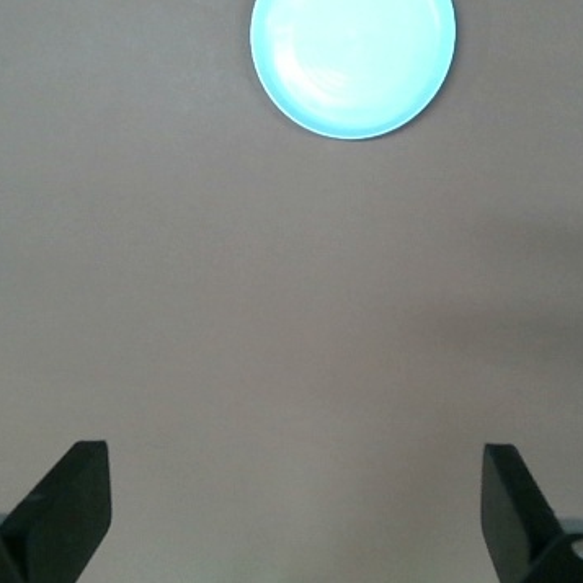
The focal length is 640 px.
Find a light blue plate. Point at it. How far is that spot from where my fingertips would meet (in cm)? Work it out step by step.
Where the fingertips would meet: at (295, 479), depth ≈ 16.4 cm
Light blue plate: at (353, 33), depth ≈ 58.1 cm
Ahead = object depth − fingertip depth = 58.1 − 16.4 = 41.7 cm
Right of the fingertips ≈ 2.7 cm
Down from the fingertips ≈ -25.3 cm
Straight-line distance = √(ahead² + right² + down²) = √(41.7² + 2.7² + (-25.3)²) = 48.8 cm
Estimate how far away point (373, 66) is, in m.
0.585
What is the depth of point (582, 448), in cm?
63.2
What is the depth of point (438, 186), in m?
0.604
